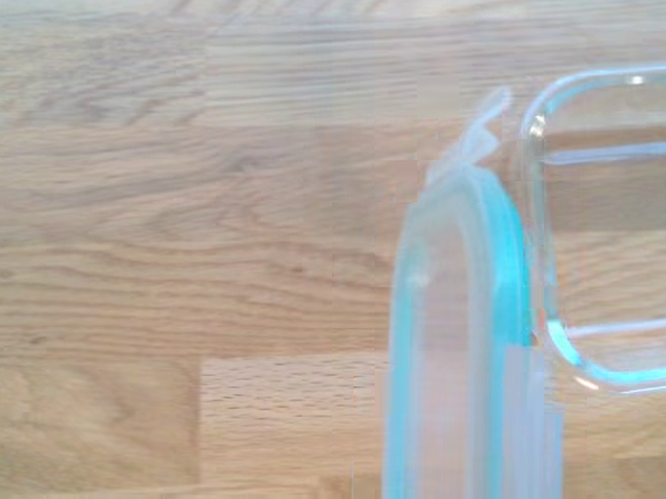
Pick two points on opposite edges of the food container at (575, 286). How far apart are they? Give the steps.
True span ≈ 17.4 cm
Edges: (570, 77), (570, 457)
Apparent span = 457 - 77 = 380 px
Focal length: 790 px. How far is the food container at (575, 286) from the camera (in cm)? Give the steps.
Distance from the camera = focal length * true span / apparent span = 790 * 17.4 / 380 = 36.2 cm
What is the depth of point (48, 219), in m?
0.338
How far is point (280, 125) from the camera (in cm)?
35.6
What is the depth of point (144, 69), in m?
0.350
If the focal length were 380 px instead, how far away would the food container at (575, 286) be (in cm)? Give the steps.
Distance from the camera = focal length * true span / apparent span = 380 * 17.4 / 380 = 17.4 cm
